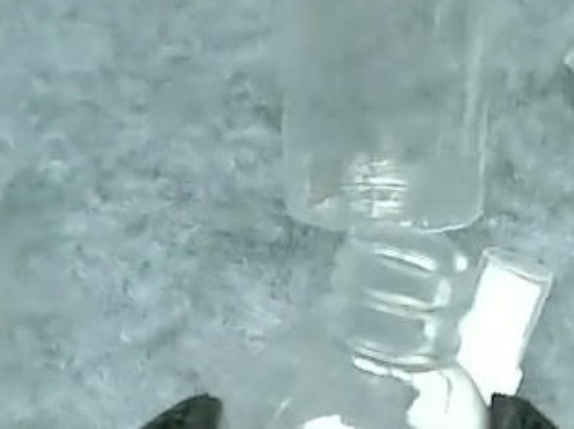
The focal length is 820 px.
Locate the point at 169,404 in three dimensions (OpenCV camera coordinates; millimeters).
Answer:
(-31, 50, 219)

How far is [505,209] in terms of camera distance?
19.1 centimetres

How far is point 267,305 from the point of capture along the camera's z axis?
0.683ft

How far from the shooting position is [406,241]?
19.2 cm

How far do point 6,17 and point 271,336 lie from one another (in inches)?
3.84

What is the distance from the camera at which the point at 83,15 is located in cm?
20.0

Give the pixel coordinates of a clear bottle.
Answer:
(403, 296)

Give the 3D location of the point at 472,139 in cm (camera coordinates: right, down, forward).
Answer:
(4.3, -1.7, 18.9)

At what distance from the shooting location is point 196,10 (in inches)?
7.65

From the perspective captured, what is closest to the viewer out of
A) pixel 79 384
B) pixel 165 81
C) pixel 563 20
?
pixel 563 20

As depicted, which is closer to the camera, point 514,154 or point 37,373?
point 514,154

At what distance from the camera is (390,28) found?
187mm

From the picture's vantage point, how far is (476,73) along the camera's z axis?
0.185 meters

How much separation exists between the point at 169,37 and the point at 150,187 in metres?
0.036

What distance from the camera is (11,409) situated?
0.750ft

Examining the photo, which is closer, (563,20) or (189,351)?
(563,20)

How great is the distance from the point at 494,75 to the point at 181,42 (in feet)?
0.236

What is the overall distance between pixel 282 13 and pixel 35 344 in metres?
0.107
